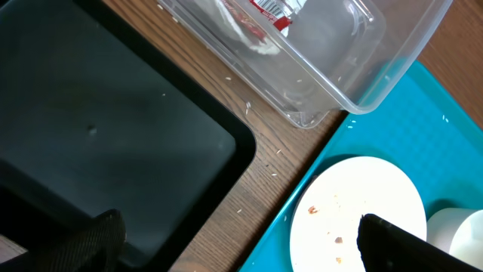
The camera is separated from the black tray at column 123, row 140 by 240mm.
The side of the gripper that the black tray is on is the left.
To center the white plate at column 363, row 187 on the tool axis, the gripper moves 149mm right and 116mm down.
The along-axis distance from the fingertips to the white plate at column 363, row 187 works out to 171mm.
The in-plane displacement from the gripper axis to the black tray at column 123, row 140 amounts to 116mm left and 37mm down.
